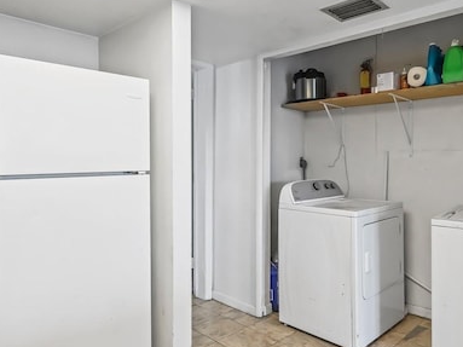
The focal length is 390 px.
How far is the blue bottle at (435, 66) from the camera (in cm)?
261.3
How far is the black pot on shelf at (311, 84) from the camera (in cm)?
329.9
